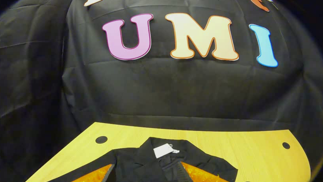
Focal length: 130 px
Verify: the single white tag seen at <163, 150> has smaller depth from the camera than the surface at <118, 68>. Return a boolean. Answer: True
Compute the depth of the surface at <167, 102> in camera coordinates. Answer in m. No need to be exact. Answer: Roughly 0.72 m
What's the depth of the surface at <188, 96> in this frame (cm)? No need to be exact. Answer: Roughly 69 cm
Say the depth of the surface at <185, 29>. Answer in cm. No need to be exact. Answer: Roughly 60 cm
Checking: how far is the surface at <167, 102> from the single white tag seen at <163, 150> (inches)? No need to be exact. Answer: Roughly 14 in
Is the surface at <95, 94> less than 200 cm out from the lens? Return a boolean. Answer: True
